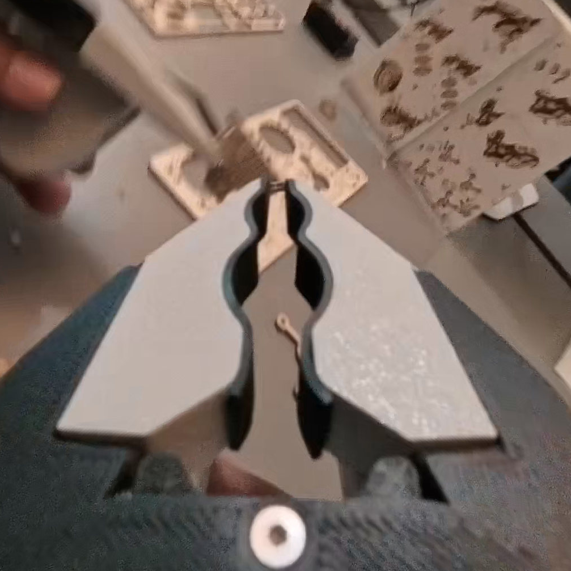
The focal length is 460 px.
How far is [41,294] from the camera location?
19.6 cm

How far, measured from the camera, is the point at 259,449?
216mm

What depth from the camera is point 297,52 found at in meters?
0.416

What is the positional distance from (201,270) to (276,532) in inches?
2.02

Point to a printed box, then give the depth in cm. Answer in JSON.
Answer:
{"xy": [490, 113], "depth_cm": 36.3}

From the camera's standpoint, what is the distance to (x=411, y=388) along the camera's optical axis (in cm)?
7.4

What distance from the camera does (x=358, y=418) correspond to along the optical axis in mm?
71

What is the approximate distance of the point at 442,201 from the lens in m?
0.390

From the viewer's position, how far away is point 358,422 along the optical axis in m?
0.071

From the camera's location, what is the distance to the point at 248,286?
0.106 m

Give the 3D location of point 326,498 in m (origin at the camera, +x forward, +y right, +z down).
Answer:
(0.223, 0.018, 0.093)

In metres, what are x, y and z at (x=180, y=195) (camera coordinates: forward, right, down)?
(0.255, -0.061, -0.053)
